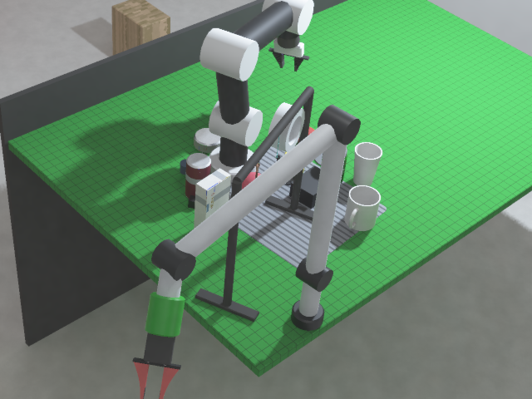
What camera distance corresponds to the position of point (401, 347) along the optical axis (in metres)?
3.46

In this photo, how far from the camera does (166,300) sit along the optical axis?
186.0 cm

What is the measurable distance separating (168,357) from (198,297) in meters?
0.46

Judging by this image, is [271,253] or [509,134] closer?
[271,253]

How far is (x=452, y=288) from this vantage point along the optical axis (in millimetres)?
3711

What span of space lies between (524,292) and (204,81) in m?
1.55

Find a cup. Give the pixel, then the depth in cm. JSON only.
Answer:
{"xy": [366, 163], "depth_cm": 266.1}

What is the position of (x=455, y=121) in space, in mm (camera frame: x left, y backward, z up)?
(-595, -3012, 243)

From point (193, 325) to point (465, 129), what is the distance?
3.949 feet

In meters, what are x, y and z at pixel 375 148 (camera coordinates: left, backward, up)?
(-0.308, -2.706, 0.144)

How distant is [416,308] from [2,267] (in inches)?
61.40

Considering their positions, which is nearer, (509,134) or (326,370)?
(509,134)

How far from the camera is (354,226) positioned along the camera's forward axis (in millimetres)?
2581

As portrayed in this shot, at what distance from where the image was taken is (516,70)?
3.27 m

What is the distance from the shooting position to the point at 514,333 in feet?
11.68

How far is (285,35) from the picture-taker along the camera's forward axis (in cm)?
272.6

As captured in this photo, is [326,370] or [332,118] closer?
[332,118]

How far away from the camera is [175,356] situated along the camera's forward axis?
3.35 meters

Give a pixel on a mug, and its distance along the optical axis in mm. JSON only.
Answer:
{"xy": [362, 208], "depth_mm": 2534}
